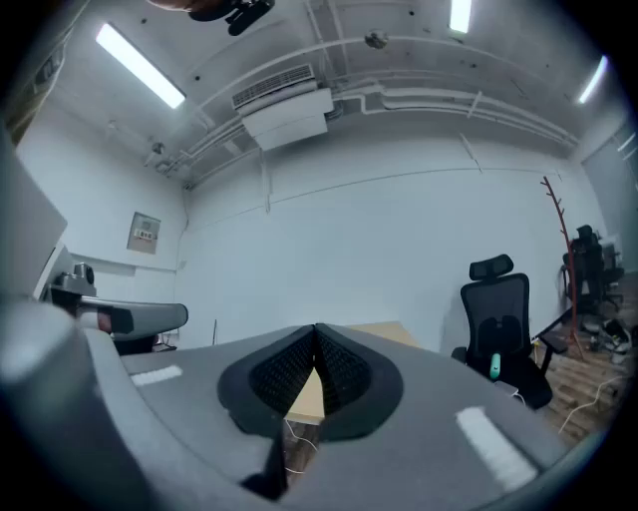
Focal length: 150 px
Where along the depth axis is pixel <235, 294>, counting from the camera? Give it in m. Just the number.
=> 1.64
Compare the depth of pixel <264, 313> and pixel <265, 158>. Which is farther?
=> pixel <265, 158>
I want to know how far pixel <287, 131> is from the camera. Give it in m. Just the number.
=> 1.39
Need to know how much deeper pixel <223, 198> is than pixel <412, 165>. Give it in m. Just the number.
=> 0.66
